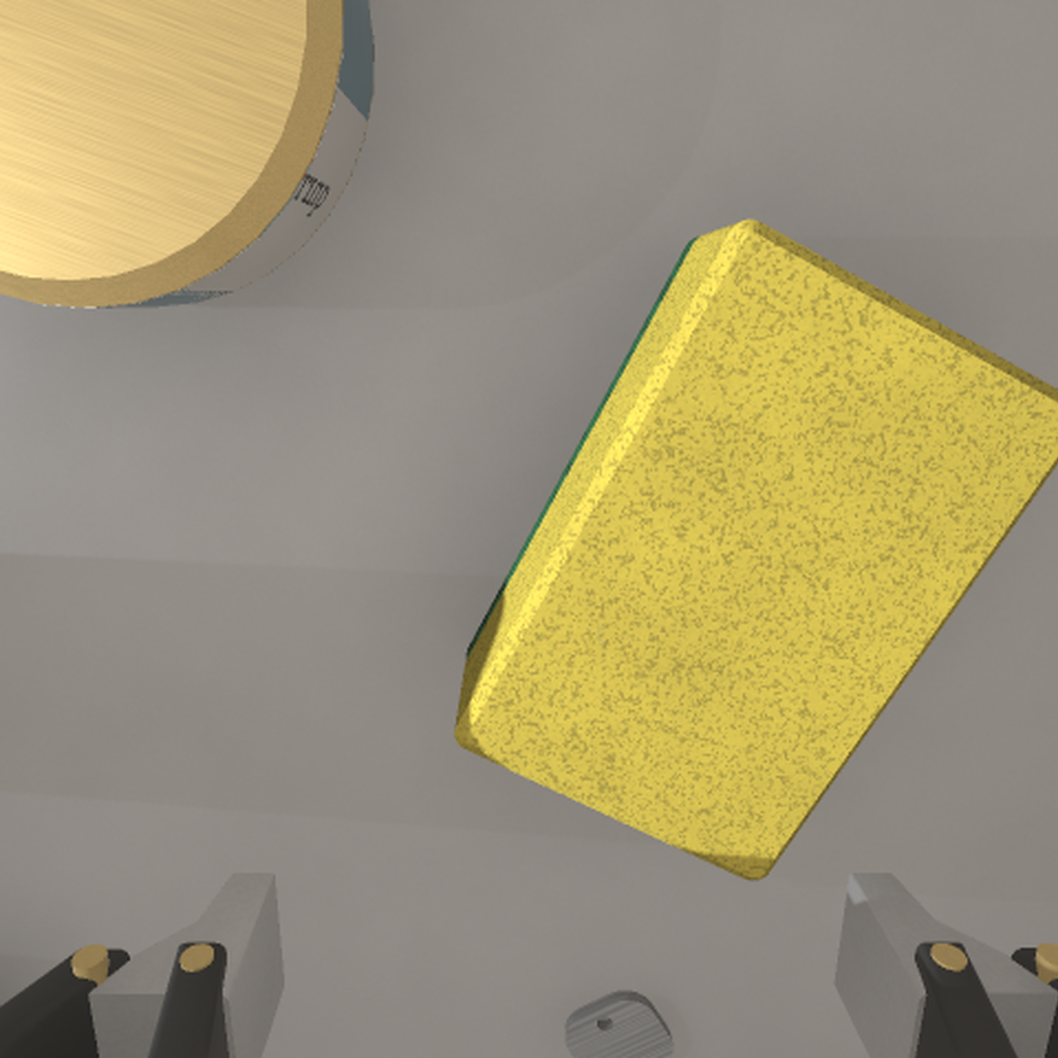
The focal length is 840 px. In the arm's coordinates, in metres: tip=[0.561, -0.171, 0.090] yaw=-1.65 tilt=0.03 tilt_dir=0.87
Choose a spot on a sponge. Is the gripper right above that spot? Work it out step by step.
Sponge: at (752, 547)
Where the gripper would land: (551, 781)
Gap right in the image ≈ 0.030 m
Gap up in the image ≈ 0.066 m
Image right, in the arm's axes = (cos(yaw), sin(yaw)) = (cos(-1.65), sin(-1.65)) = (-0.079, -0.997)
Image up, in the arm's axes = (-sin(yaw), cos(yaw)) = (0.997, -0.079)
Move = gap right × image right + gap up × image up = 0.030 × (-0.079, -0.997) + 0.066 × (0.997, -0.079) = (0.063, -0.035) m
New position = tip + move = (0.561, -0.171) + (0.063, -0.035) = (0.624, -0.206) m
Distance to move = √(0.063² + (-0.035)²) = 0.072 m
Lined up (within 0.02 m)? 0.072 ≥ 0.02, so no
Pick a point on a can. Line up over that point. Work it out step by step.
Can: at (91, 135)
Where the gripper would land: (551, 781)
Gap right in the image ≈ -0.069 m
Gap up in the image ≈ 0.126 m
Image right, in the arm's axes = (cos(yaw), sin(yaw)) = (cos(-1.65), sin(-1.65)) = (-0.079, -0.997)
Image up, in the arm's axes = (-sin(yaw), cos(yaw)) = (0.997, -0.079)
Move = gap right × image right + gap up × image up = -0.069 × (-0.079, -0.997) + 0.126 × (0.997, -0.079) = (0.131, 0.059) m
New position = tip + move = (0.561, -0.171) + (0.131, 0.059) = (0.692, -0.112) m
Distance to move = √(0.131² + 0.059²) = 0.144 m
Lined up before moving (within 0.02 m)? 0.144 ≥ 0.02, so no
